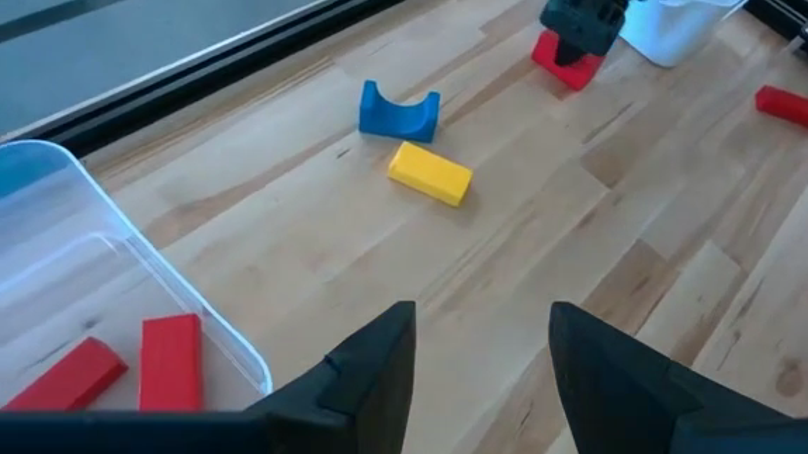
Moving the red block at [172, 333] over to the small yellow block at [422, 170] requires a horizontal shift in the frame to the right.
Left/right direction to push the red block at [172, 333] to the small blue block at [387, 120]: right.
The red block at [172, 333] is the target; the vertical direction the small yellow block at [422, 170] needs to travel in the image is down.
